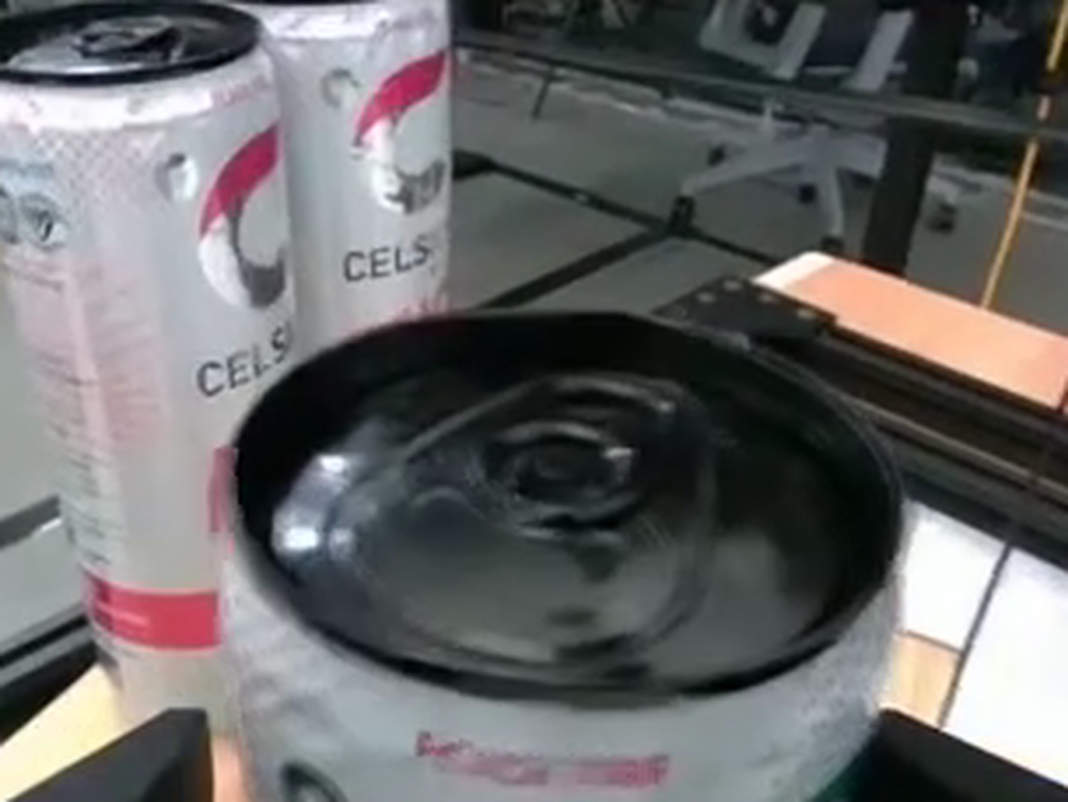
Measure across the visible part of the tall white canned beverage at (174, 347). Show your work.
True size: about 5.2 cm
Opposite edges: (37, 382), (292, 318)
Apparent size = sqrt((292 - 37)^2 + (382 - 318)^2) = 263 px
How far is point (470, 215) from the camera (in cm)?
274.9
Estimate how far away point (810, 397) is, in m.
0.096
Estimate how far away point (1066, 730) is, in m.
0.334
